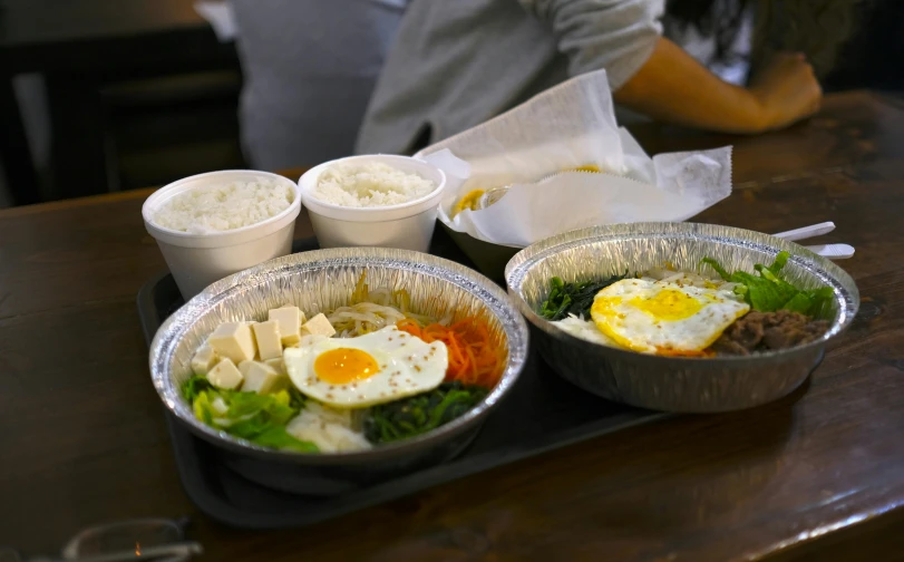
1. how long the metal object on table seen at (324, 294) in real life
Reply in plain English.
In the real world, the longest dimension of the metal object on table seen at (324, 294) is about 0.237 m.
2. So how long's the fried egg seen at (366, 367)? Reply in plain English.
The actual length of the fried egg seen at (366, 367) is close to 0.097 m.
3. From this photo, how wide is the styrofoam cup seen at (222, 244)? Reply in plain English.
The styrofoam cup seen at (222, 244) is approximately 0.095 m in width.
